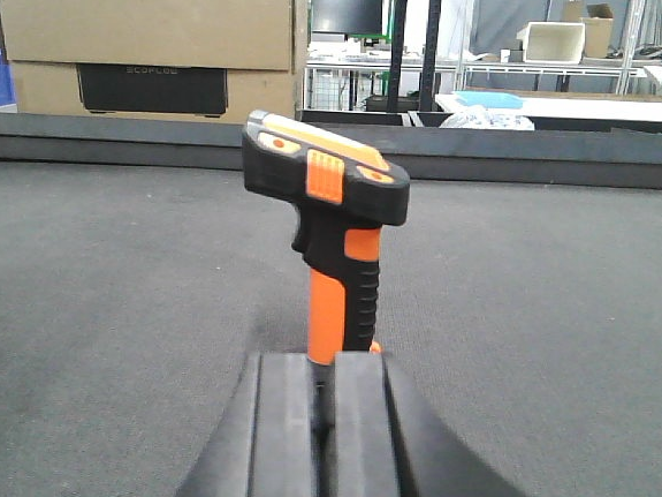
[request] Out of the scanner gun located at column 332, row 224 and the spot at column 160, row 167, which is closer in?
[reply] The scanner gun located at column 332, row 224
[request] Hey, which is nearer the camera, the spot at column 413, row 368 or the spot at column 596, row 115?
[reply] The spot at column 413, row 368
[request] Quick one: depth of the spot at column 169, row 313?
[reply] 49.5 centimetres
